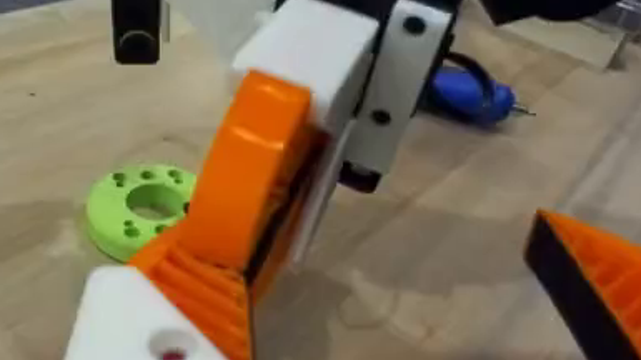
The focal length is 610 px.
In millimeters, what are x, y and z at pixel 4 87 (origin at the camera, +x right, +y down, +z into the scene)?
(-274, -80, 501)

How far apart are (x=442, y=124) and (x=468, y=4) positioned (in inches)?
15.59

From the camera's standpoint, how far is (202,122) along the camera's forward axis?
1.727ft

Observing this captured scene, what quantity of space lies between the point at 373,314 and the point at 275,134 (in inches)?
10.64

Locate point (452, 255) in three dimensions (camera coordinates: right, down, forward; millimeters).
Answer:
(95, 56, 457)

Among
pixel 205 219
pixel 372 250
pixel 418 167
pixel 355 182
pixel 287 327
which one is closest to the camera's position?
pixel 205 219

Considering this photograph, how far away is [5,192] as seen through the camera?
39.9 cm

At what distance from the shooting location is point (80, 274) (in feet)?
1.172

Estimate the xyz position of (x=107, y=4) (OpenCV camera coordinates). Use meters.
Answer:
(-0.244, -0.201, 0.679)

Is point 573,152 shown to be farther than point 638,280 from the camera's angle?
Yes

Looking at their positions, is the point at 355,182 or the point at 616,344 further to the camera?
the point at 355,182

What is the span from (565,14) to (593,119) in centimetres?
48.3

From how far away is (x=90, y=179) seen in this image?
0.432 metres

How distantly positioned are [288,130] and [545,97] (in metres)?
0.642

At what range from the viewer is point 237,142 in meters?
0.140

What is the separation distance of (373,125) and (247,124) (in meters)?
0.093

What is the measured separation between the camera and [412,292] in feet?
1.363

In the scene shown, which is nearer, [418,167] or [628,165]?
[418,167]

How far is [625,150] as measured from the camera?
661 mm

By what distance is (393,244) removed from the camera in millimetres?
452

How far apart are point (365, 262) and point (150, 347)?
12.95 inches

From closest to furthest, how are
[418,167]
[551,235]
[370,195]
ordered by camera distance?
1. [551,235]
2. [370,195]
3. [418,167]

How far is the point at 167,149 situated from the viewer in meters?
0.484
